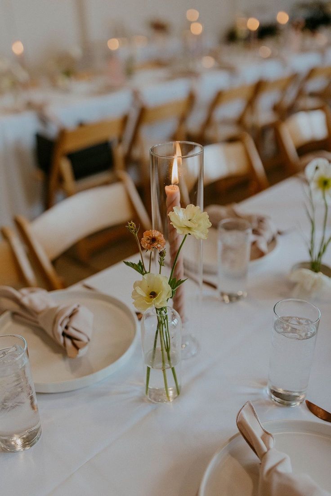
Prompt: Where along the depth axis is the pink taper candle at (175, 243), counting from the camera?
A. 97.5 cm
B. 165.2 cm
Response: A

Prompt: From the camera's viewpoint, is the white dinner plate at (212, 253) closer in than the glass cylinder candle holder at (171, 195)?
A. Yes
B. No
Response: B

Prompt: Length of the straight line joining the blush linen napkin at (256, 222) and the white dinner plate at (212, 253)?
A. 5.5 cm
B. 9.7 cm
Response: B

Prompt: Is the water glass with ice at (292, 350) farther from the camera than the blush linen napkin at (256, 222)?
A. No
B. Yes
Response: A

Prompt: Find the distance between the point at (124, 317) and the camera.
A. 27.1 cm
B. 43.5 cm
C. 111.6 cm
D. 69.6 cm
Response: C

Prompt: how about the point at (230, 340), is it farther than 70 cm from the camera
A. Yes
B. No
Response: A

